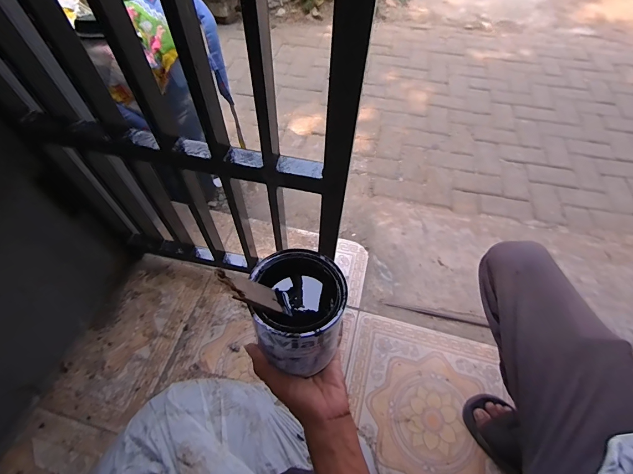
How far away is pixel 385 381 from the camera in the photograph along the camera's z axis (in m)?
0.761

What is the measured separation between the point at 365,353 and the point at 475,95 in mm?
1539

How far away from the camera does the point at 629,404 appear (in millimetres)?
463

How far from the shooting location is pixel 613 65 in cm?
191.7

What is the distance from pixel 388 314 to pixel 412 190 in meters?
0.689

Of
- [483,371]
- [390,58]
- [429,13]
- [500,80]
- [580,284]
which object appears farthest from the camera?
[429,13]

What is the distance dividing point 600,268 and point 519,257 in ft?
2.688

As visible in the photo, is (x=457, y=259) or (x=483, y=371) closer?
(x=483, y=371)

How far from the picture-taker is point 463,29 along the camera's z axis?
211.0cm

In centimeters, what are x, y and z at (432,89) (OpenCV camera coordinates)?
(60.5, -77.0, 173.4)

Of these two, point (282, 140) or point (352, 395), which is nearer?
point (352, 395)

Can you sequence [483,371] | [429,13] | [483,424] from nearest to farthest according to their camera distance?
[483,424], [483,371], [429,13]

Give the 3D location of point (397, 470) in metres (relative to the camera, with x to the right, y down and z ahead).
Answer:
(0.164, 0.477, 0.676)

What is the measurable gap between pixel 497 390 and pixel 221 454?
0.601 m

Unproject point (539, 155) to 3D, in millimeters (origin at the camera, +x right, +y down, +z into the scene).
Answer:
(1000, -368, 1490)

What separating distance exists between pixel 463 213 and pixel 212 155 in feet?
3.549

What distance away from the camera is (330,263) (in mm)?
370

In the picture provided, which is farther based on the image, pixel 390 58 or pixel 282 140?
pixel 390 58

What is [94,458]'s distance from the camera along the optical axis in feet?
2.225

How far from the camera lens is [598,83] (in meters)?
1.823

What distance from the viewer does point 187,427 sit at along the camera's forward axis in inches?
23.76

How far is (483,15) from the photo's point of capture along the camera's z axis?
223.5 cm

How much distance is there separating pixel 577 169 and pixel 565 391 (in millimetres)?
1369
